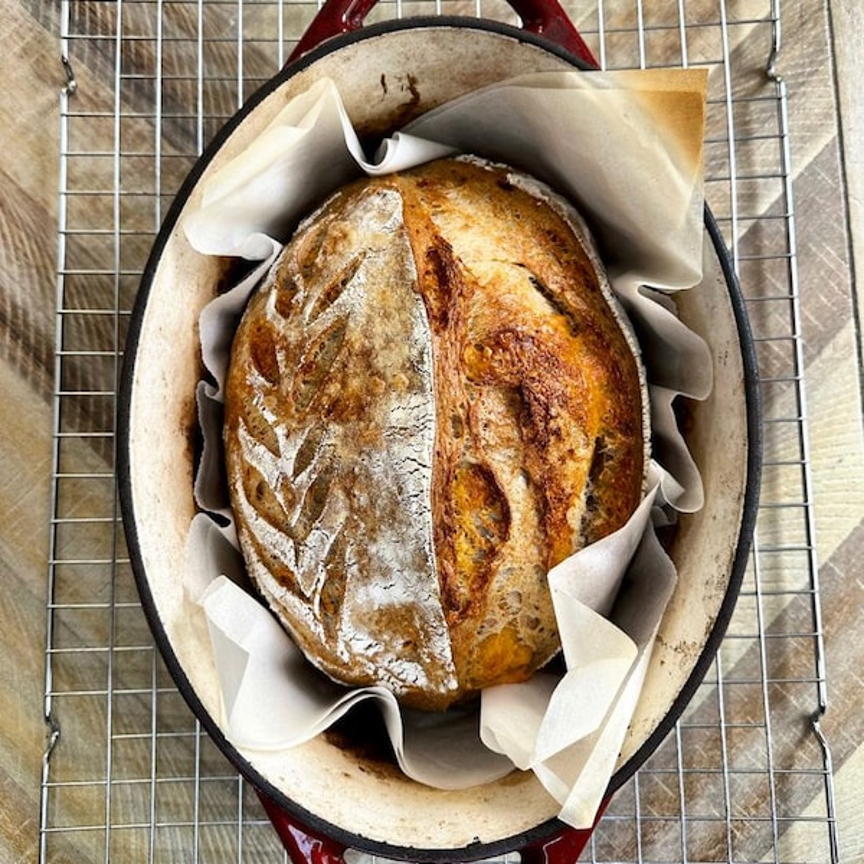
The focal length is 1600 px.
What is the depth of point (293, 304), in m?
0.598
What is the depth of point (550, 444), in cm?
57.9
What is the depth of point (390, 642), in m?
0.591
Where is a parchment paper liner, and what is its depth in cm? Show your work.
Position in the image: (605, 578)
Edge pixels: (432, 785), (524, 77)
Size in the image = √((524 - 432)² + (785 - 77)²) = 714 px
True size ≈ 26.5 cm
Distance from the camera = focal length × true size / size in the image = 1600 × 26.5 / 714 = 59.4 cm
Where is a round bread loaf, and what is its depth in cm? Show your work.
Position in the image: (432, 425)
Edge pixels: (398, 693), (462, 157)
Size in the image = √((462 - 398)² + (693 - 157)²) = 540 px
True size ≈ 19.8 cm
Distance from the camera = focal length × true size / size in the image = 1600 × 19.8 / 540 = 58.7 cm
